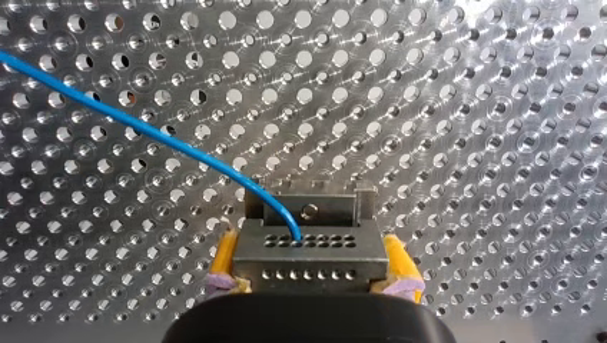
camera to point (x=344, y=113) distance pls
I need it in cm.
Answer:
24.7 centimeters
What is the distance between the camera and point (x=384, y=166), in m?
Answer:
0.259 meters
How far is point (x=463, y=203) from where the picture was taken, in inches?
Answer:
10.5 inches
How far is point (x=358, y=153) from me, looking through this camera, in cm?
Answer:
25.6 centimeters
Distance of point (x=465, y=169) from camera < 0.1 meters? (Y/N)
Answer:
N
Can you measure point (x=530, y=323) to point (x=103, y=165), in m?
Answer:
0.301 meters
